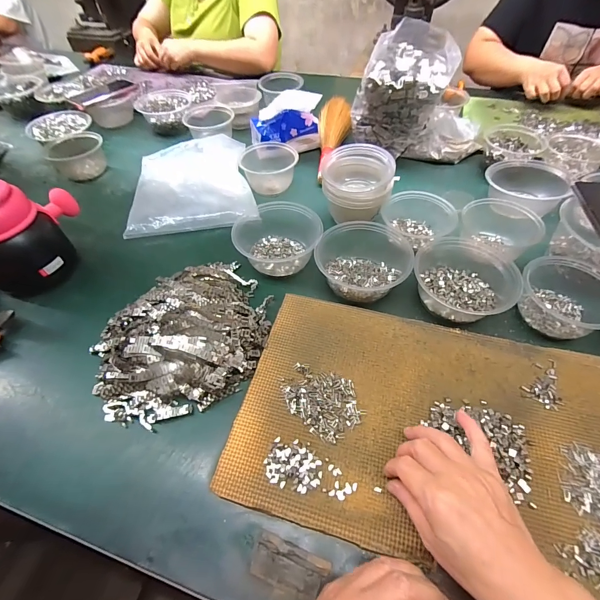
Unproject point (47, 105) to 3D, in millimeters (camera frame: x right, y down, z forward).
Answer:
(-674, -520, 853)

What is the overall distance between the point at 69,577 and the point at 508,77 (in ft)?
5.635

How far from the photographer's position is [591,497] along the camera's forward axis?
0.303m

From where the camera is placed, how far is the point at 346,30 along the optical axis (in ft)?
4.997

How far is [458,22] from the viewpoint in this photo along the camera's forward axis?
141.4 cm

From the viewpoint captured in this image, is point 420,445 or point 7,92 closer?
point 420,445

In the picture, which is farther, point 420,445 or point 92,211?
point 92,211

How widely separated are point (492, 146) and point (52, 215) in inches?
31.63

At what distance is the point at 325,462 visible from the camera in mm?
329

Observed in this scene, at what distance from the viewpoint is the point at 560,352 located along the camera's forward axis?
15.78 inches

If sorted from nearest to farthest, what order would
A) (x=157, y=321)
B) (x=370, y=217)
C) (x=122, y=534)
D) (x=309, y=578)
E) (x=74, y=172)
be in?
1. (x=309, y=578)
2. (x=122, y=534)
3. (x=157, y=321)
4. (x=370, y=217)
5. (x=74, y=172)

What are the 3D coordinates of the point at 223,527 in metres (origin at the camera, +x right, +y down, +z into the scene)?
(-0.074, 0.220, 0.306)

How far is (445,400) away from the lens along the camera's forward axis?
366mm

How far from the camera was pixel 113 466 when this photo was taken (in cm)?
34.3

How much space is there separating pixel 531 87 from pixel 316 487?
99.1cm

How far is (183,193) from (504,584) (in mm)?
672

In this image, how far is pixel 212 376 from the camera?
37.2 cm

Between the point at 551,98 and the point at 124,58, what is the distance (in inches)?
55.05

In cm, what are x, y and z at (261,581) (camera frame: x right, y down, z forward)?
(-3.4, 24.8, 27.9)

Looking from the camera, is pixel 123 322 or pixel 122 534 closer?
pixel 122 534

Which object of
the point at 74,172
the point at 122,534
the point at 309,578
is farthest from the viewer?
the point at 74,172

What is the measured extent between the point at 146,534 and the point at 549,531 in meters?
0.375

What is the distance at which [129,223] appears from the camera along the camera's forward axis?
56.4 centimetres
